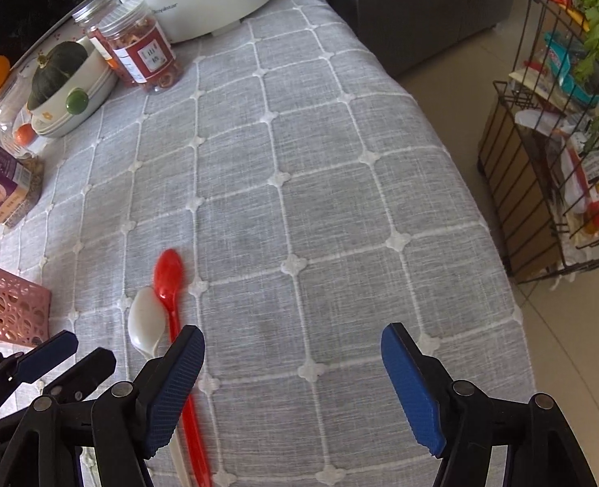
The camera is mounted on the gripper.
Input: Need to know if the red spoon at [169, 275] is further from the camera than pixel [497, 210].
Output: No.
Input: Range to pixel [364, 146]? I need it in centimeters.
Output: About 22.6 centimeters.
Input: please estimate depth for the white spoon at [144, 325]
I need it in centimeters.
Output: About 19.7 centimeters.
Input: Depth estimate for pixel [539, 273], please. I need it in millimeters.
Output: About 334 millimeters.
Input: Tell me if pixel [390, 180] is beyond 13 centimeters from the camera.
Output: Yes.
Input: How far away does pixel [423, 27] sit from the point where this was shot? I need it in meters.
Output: About 0.513 meters.
